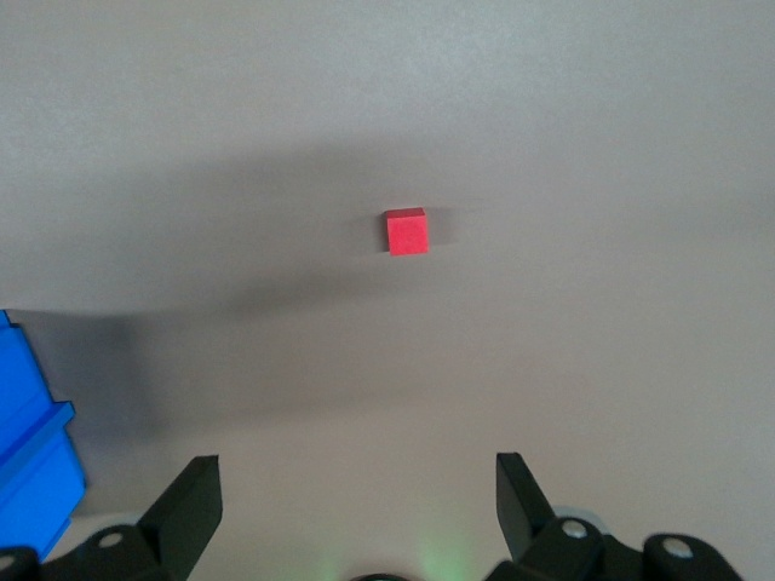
[request] What lateral offset separates the small red cube @ [407, 224] from the gripper's fingertips?
[reply] Right by 2.9 cm
[request] What vertical jog, in the end effector's frame, puts the fingertips in line with the small red cube @ [407, 224]?
[reply] Up by 9.0 cm
[request] Along the gripper's forward direction, how far do the fingertips have left to the small red cube @ [407, 224]?
[reply] Around 27.0 cm
